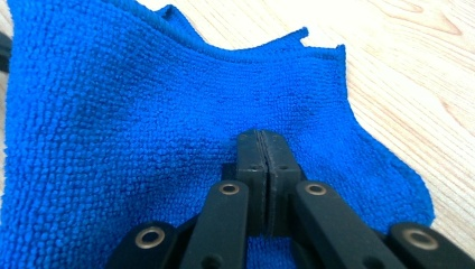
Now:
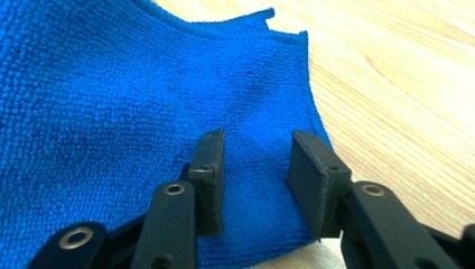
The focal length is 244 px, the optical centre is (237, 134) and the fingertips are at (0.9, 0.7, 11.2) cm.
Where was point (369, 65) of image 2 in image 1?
[445, 112]
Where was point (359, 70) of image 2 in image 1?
[433, 116]
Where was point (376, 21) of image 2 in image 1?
[455, 60]
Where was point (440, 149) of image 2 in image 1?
out of view
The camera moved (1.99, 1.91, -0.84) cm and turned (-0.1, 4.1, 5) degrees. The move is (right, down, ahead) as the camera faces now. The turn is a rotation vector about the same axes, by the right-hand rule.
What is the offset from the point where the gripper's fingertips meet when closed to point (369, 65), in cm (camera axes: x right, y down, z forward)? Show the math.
Same point in image 1: (445, 112)
Lens distortion: small
Without the rotation = (445, 112) rotated by (0.1, -4.1, -5) degrees = (414, 96)
Disparity in x = 414 - 369 = 45 px
Pixels from centre = 414 - 237 = 177 px
Depth = (focal length × move right - pixels from centre × move ahead) / disparity = (244 × 1.99 - 177 × (-0.84)) / 45 = (485.56 - (-148.68)) / 45 = 634.24 / 45 = 14.1 cm
Right of the camera = (x - centre x) × depth / focal length = (369 - 237) × 14.1 / 244 = 7.6 cm
Down from the camera = (y - centre y) × depth / focal length = (65 - 134) × 14.1 / 244 = -4.0 cm
From the fingertips = (right, down, depth) - fingertips = (7.6, -4.0, 14.1) - (0.9, 0.7, 11.2) = (6.7, -4.7, 2.9) cm
If I closed now, would that point be between the fingertips? no
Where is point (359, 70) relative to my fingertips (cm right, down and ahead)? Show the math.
Same point in image 1: (433, 116)
Lens distortion: small
Without the rotation = (433, 116) rotated by (0.1, -4.1, -5) degrees = (404, 101)
Disparity in x = 404 - 359 = 45 px
Pixels from centre = 404 - 237 = 167 px
Depth = (focal length × move right - pixels from centre × move ahead) / disparity = (244 × 1.99 - 167 × (-0.84)) / 45 = (485.56 - (-140.28)) / 45 = 625.84 / 45 = 13.9 cm
Right of the camera = (x - centre x) × depth / focal length = (359 - 237) × 13.9 / 244 = 7.0 cm
Down from the camera = (y - centre y) × depth / focal length = (70 - 134) × 13.9 / 244 = -3.6 cm
From the fingertips = (right, down, depth) - fingertips = (7.0, -3.6, 13.9) - (0.9, 0.7, 11.2) = (6.1, -4.3, 2.7) cm
If I closed now, would that point be between the fingertips? no
